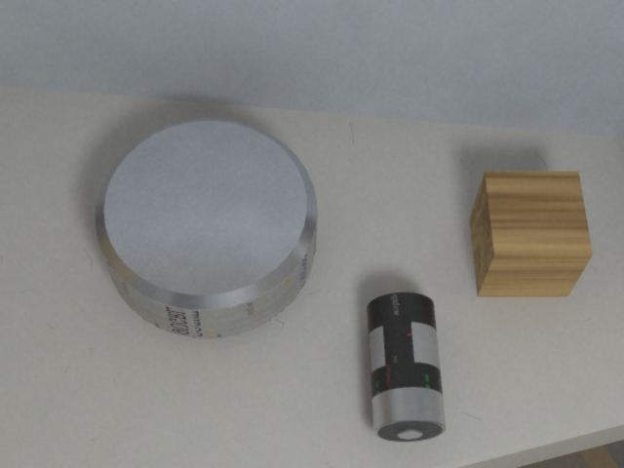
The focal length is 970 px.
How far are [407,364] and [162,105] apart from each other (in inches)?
6.61

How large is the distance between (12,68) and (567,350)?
26.4cm

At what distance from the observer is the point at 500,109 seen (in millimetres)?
422

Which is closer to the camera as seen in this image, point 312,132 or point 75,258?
point 75,258

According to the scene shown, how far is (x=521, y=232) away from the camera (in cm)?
36.5

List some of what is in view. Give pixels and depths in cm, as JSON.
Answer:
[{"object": "block", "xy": [529, 234], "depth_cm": 36.4}, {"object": "can", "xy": [208, 227], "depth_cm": 36.5}]

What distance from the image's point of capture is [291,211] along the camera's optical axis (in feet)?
1.211

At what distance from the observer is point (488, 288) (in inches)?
15.16

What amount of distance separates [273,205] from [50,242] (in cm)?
9.9

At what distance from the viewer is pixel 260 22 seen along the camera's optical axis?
0.386 meters

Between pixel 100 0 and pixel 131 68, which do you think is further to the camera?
pixel 131 68

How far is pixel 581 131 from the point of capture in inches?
16.94

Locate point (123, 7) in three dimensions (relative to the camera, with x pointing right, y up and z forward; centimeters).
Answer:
(-7.5, 9.0, 38.5)

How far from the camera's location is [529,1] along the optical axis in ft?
1.190

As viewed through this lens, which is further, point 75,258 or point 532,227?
point 75,258

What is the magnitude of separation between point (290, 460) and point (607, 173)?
187 millimetres

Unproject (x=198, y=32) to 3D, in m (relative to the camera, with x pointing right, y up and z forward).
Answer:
(-0.046, 0.082, 0.394)

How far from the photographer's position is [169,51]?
16.00 inches
